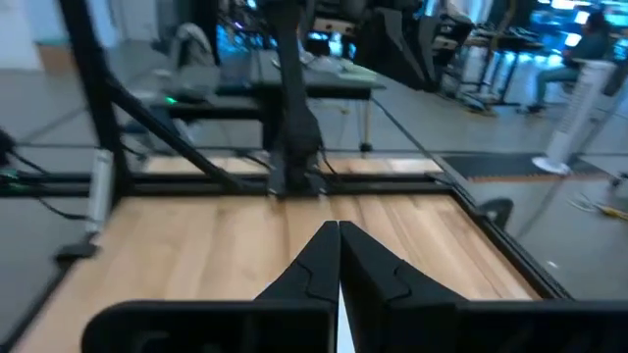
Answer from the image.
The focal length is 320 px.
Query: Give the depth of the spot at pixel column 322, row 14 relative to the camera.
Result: 296 mm
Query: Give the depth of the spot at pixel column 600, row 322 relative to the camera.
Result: 36 mm
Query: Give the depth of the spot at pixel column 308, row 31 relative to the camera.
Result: 302 mm
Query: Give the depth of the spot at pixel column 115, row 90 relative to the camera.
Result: 559 mm
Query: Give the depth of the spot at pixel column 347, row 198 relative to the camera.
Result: 724 mm
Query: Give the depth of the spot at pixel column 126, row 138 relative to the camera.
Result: 729 mm
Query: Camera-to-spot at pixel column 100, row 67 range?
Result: 533 mm
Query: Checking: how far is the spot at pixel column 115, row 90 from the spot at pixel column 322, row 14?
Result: 445 mm
